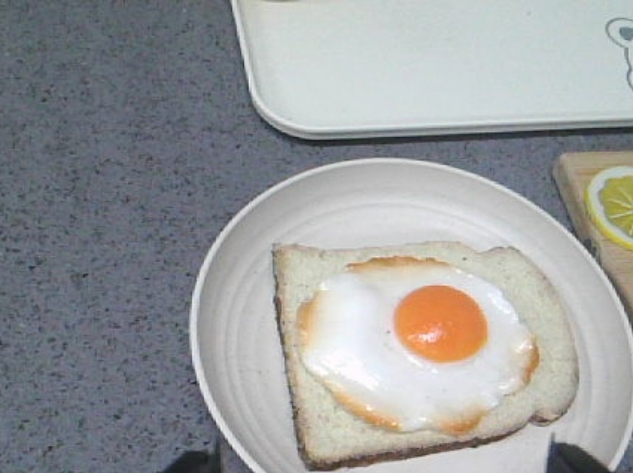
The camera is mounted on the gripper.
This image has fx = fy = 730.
In reality, the sandwich is 135 mm wide.
